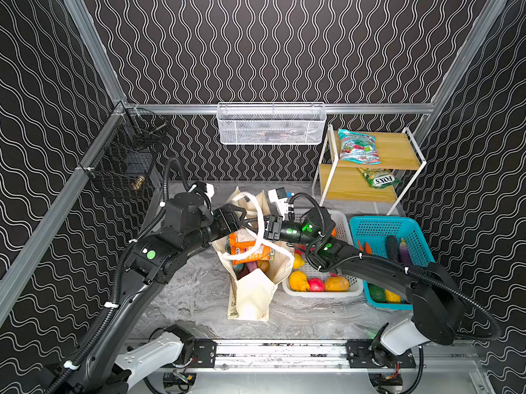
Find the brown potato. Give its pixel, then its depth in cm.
(264, 265), 85.7 cm
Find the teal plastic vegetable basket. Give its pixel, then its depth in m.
(369, 234), 1.011 m
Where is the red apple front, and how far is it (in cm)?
(316, 284), 83.2 cm
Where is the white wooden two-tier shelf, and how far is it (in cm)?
(368, 183), 99.2 cm
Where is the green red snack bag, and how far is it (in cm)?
(359, 148), 82.0 cm
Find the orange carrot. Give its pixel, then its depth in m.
(367, 248), 0.980 m
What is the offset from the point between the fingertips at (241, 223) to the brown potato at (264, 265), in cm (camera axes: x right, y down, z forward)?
6.4, 15.9, 19.7
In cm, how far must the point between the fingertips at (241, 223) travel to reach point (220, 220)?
10.8
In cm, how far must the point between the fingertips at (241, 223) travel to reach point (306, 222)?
17.9
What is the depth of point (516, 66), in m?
0.643
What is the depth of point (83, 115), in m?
0.752
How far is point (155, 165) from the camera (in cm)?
118.5
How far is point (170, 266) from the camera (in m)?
0.435
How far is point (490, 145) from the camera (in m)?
0.721
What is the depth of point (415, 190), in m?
1.088
